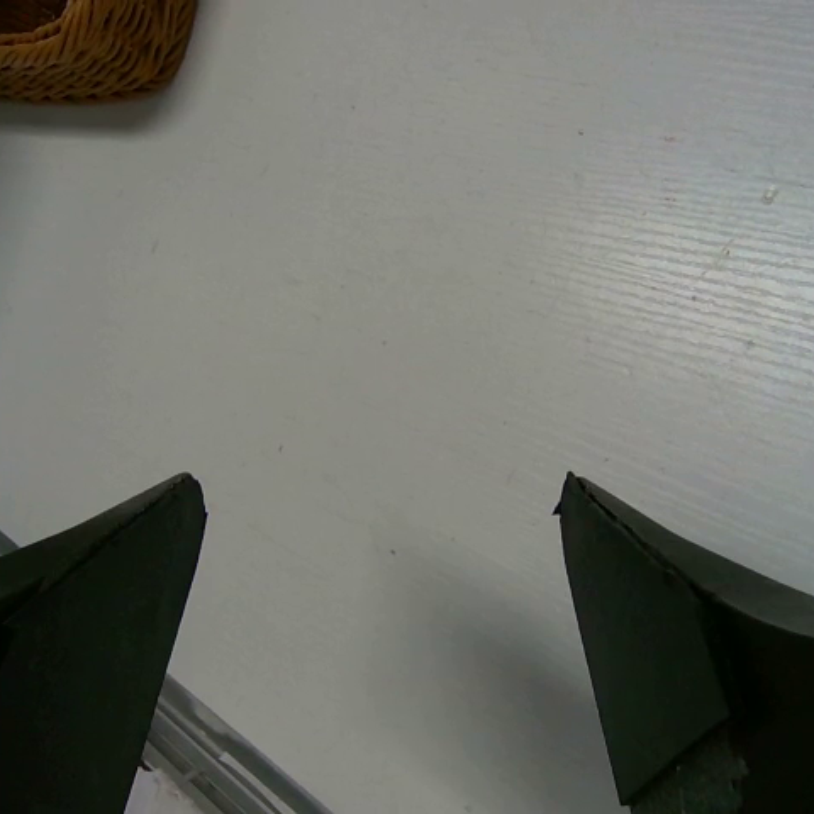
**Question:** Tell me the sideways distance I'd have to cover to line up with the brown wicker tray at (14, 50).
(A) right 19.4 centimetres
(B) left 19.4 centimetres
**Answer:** B

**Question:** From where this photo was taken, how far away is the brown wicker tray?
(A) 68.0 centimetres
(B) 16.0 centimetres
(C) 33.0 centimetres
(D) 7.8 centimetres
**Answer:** C

